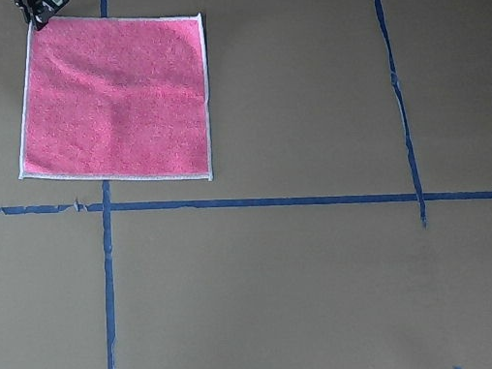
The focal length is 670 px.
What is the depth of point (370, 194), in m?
0.855
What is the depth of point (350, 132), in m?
0.891
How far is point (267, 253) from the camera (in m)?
0.819
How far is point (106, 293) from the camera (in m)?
0.791
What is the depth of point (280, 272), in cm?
81.1
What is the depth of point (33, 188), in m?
0.842
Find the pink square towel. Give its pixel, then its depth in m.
(106, 98), 0.890 m
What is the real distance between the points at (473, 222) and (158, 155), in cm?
40.8
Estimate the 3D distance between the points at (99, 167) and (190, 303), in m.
0.203
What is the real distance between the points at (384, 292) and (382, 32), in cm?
37.3
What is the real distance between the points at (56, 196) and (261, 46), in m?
0.355
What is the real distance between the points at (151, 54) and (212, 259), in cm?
29.2
